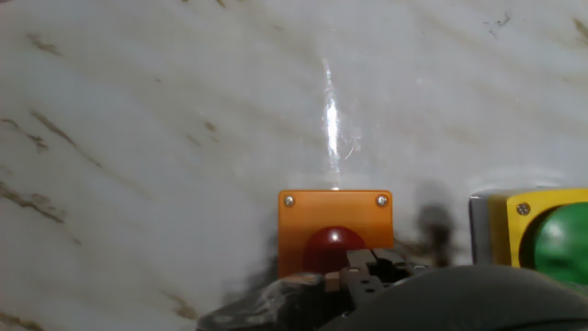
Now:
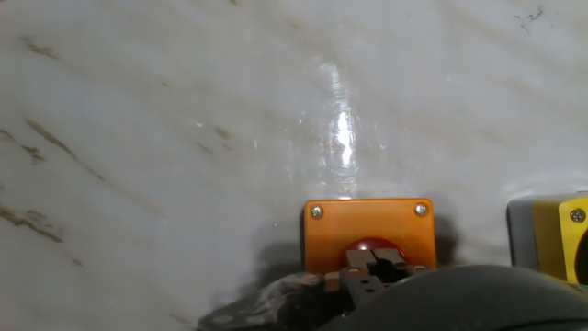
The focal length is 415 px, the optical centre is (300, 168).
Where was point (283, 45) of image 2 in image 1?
[267, 46]
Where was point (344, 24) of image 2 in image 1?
[325, 27]
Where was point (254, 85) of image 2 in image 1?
[240, 82]
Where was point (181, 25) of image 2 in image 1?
[173, 25]
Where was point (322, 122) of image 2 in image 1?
[303, 119]
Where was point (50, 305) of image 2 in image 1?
[53, 280]
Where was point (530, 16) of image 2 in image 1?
[498, 22]
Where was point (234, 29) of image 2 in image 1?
[223, 30]
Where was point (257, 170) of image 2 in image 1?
[242, 161]
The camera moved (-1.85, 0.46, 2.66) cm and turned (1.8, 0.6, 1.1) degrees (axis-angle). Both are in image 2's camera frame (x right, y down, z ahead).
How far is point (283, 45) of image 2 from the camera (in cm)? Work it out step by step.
Match in image 1: (267, 46)
Lens distortion: small
With the camera's turn undone = (267, 46) rotated by (-1.8, -0.6, -1.1) degrees = (261, 61)
Parallax in x = 261 − 283 = -22 px
Pixels from centre = 261 − 300 = -39 px
Depth = (focal length × move right − pixels from centre × move ahead) ÷ parallax = (415 × (-1.85) − (-39) × 2.66) ÷ (-22) = (-767.75 − (-103.74)) ÷ (-22) = -664.01 ÷ (-22) = 30.2 cm
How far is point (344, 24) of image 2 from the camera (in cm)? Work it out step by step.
Match in image 1: (325, 27)
Lens distortion: small
With the camera's turn undone = (325, 27) rotated by (-1.8, -0.6, -1.1) degrees = (318, 41)
Parallax in x = 318 − 344 = -26 px
Pixels from centre = 318 − 300 = 18 px
Depth = (focal length × move right − pixels from centre × move ahead) ÷ parallax = (415 × (-1.85) − 18 × 2.66) ÷ (-26) = (-767.75 − 47.88) ÷ (-26) = -815.63 ÷ (-26) = 31.4 cm
